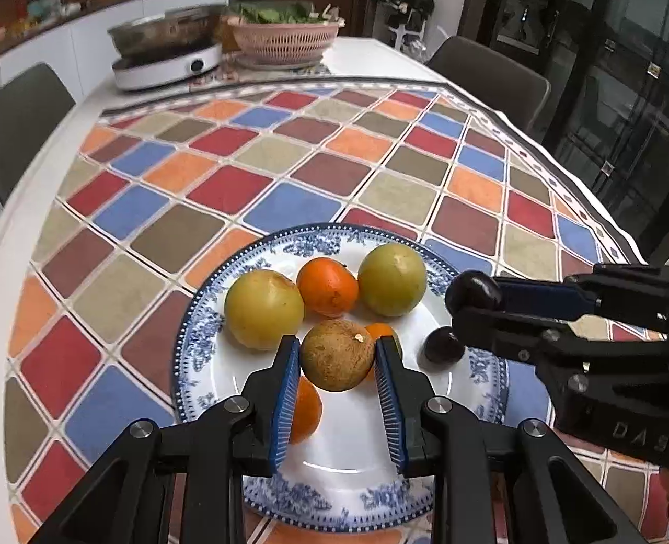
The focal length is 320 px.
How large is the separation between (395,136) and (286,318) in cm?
32.3

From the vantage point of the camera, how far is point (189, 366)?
0.177 metres

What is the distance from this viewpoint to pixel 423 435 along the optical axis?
0.230ft

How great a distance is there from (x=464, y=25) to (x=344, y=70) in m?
1.377

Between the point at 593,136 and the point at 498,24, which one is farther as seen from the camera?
the point at 498,24

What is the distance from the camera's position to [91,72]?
100.1cm

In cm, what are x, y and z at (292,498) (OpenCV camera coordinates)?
(-2.2, 11.9, 13.7)

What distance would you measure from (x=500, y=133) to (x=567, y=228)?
0.239 m

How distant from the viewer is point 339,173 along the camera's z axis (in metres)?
0.330

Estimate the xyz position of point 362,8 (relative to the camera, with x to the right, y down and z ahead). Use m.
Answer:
(0.187, -1.788, 1.643)

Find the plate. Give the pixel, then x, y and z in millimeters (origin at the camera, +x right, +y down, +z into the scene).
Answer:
(195, 327), at (-90, 36, 193)

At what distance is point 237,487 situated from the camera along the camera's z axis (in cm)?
5.6

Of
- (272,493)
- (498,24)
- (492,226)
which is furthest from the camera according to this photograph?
(498,24)

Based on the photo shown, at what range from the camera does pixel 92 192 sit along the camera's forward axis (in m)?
0.286

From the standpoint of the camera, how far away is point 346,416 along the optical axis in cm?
17.7

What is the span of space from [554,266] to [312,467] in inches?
11.53

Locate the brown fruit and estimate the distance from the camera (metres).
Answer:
[337,354], 0.106 metres

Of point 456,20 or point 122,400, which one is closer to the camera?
point 122,400

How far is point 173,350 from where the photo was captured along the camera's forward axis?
17.9cm
